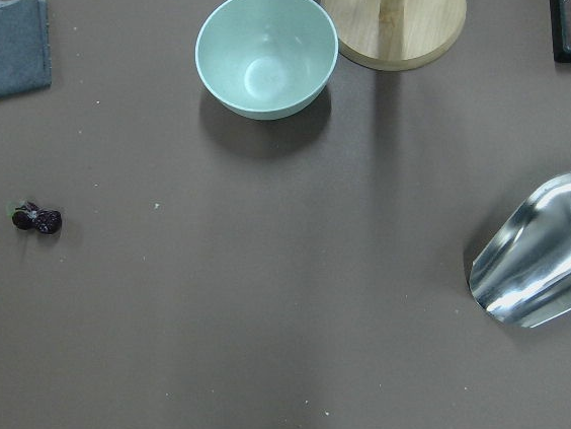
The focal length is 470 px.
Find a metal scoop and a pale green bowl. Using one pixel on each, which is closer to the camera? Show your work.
Metal scoop: pixel (535, 258), depth ≈ 39.2 cm
Pale green bowl: pixel (265, 54), depth ≈ 48.7 cm
Compare the depths: 39.2 < 48.7
Closer to the camera: metal scoop
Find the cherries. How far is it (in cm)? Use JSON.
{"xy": [36, 219], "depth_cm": 45.4}
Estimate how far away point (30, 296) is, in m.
0.453
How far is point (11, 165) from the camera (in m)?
0.495
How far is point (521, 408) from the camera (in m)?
0.385
